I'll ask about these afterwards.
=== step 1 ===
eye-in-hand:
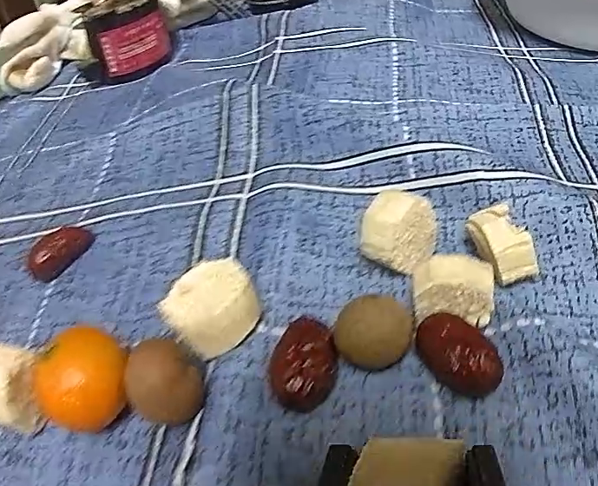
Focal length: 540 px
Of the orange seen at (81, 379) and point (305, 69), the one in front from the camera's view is the orange seen at (81, 379).
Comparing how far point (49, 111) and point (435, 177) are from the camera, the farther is point (49, 111).
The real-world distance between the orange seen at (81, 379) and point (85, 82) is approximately 29 centimetres.
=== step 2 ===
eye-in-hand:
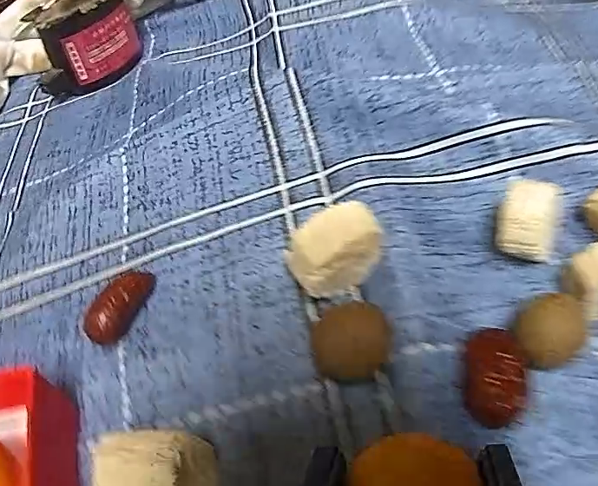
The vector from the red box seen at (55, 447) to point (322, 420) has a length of 8 centimetres.
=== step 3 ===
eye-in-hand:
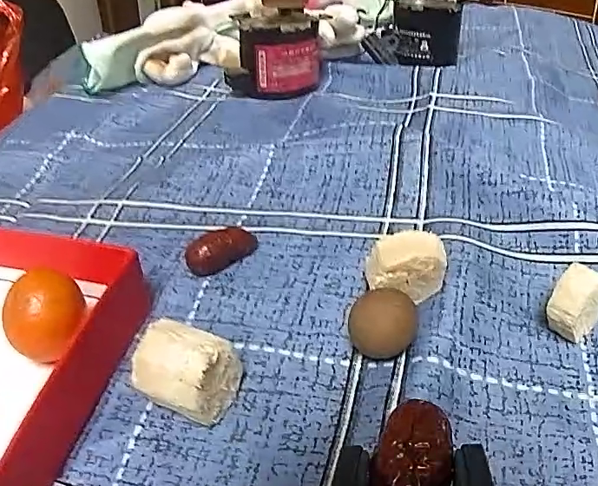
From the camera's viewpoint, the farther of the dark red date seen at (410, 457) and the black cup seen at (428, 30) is the black cup.
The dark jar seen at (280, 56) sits 36 centimetres from the camera.
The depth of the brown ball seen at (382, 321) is 17 centimetres.
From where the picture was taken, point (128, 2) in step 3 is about 155 centimetres away.
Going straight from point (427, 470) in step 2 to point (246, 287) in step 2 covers 10 centimetres.
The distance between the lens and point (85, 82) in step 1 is 37 centimetres.
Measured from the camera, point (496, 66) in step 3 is 41 centimetres away.
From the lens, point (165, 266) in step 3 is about 23 centimetres away.
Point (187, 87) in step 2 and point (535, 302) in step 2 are 21 centimetres apart.
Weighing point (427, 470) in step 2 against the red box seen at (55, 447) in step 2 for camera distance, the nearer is point (427, 470) in step 2.
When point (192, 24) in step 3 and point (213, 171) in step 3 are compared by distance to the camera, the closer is point (213, 171) in step 3.
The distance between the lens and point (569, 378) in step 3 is 17 centimetres.
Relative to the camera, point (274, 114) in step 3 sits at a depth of 35 centimetres.
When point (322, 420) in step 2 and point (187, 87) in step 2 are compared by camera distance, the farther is point (187, 87) in step 2.
